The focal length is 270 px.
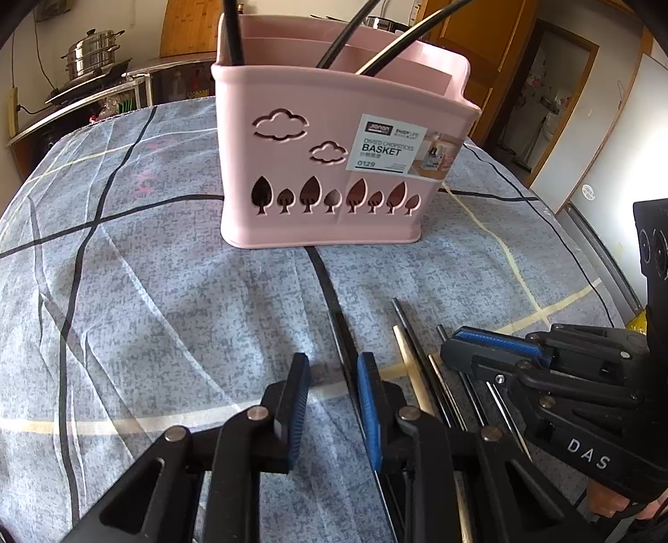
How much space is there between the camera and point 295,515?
0.251ft

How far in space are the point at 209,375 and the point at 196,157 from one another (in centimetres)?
20.3

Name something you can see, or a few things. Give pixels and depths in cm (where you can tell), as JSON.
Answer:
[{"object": "steel pot", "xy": [91, 52]}, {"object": "pink chopstick basket", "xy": [327, 162], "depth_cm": 13.6}, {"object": "wooden board", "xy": [188, 20]}]

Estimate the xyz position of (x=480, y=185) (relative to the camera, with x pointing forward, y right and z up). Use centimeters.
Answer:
(29.4, 18.2, 11.0)

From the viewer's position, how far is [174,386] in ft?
0.330

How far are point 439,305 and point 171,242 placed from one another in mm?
174

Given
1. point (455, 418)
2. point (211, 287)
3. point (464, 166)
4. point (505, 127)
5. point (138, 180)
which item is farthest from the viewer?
point (505, 127)

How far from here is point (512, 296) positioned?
180 mm

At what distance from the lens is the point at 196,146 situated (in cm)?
22.9

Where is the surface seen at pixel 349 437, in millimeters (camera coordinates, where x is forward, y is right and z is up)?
(104, 7, -72)

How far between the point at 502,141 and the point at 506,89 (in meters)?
1.763

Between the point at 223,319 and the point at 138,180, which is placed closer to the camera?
the point at 223,319

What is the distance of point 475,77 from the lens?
3.644 ft

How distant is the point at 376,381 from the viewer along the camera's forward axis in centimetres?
9.4

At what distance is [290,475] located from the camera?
0.088 metres

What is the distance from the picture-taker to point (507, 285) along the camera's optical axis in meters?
0.186

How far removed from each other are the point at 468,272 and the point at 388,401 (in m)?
0.137

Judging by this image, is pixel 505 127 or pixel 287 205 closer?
pixel 287 205
